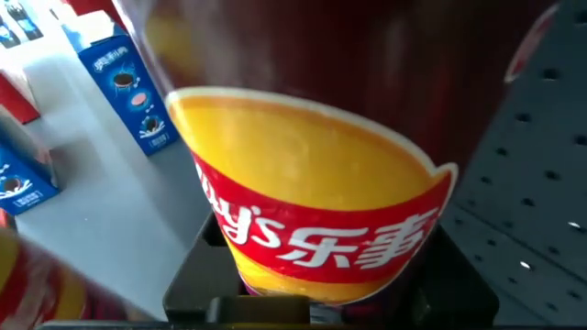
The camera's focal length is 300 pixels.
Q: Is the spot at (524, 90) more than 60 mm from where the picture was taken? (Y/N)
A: Y.
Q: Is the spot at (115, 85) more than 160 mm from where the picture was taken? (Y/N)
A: Y.
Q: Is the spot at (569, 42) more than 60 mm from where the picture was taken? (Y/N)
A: Y.
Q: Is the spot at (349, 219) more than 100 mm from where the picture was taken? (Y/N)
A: N.
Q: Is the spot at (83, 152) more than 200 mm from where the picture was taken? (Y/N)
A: Y.
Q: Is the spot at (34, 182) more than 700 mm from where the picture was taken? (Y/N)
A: N.
